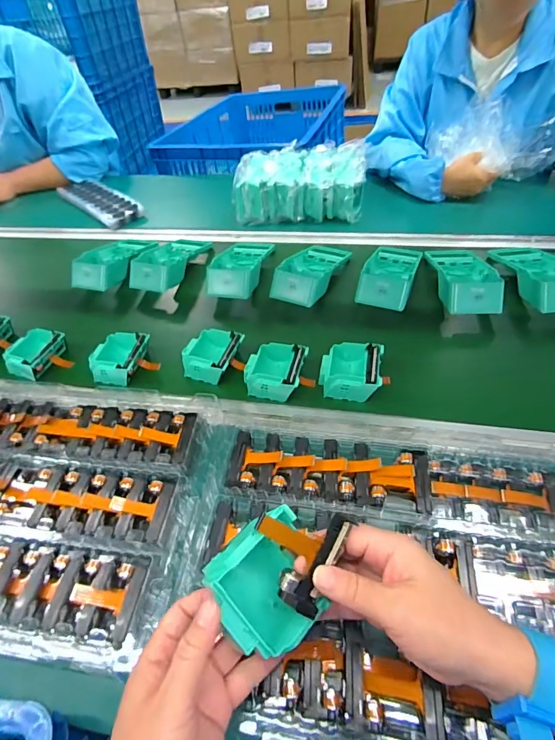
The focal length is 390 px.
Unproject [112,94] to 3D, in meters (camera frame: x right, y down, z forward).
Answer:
(-0.764, -1.273, 1.809)

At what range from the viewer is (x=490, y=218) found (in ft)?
3.04

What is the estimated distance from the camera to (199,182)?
1.18 metres

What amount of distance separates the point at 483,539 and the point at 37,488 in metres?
0.47

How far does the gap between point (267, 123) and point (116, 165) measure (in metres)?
0.74

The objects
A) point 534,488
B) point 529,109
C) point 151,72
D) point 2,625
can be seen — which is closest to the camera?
point 2,625

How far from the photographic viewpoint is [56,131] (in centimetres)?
102.8

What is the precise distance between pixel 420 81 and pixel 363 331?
0.68 m

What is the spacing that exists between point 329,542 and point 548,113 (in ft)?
3.45

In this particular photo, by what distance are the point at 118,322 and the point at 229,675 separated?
57.3 centimetres

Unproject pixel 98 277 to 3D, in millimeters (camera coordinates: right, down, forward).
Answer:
(-329, -170, 721)

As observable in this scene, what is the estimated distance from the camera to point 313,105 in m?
1.58

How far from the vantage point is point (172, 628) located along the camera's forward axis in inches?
10.56

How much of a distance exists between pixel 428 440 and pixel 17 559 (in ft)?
1.44

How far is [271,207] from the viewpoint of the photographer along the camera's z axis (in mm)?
846

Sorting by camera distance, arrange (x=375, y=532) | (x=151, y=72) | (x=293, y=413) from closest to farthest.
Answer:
1. (x=375, y=532)
2. (x=293, y=413)
3. (x=151, y=72)

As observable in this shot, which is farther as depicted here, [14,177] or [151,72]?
[151,72]

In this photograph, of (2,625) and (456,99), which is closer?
(2,625)

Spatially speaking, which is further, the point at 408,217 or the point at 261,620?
the point at 408,217

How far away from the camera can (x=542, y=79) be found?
32.58 inches

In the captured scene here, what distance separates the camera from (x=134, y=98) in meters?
2.00

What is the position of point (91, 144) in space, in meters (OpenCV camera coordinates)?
(-0.506, -0.615, 1.066)

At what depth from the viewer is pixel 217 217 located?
1.22 meters
